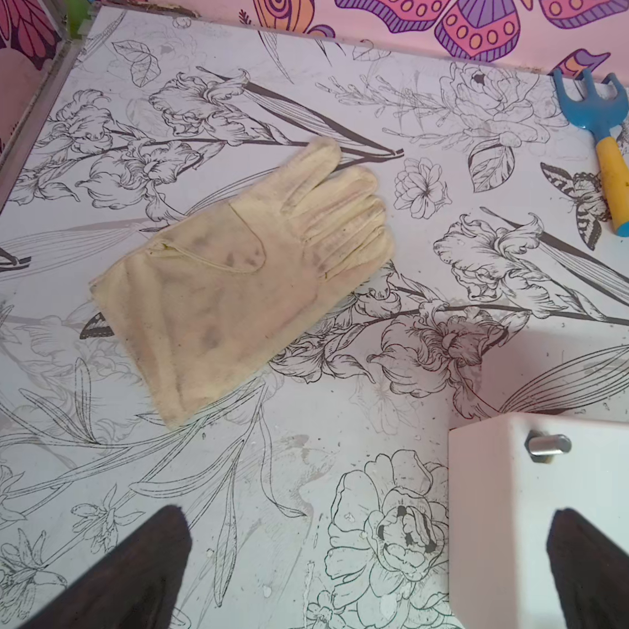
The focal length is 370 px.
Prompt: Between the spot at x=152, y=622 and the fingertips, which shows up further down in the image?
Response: The spot at x=152, y=622.

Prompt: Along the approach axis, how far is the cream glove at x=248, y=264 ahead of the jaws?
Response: Roughly 22.9 centimetres.

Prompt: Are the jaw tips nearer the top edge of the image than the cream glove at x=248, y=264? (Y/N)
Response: N.

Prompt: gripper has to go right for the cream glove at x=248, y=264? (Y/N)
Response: N.

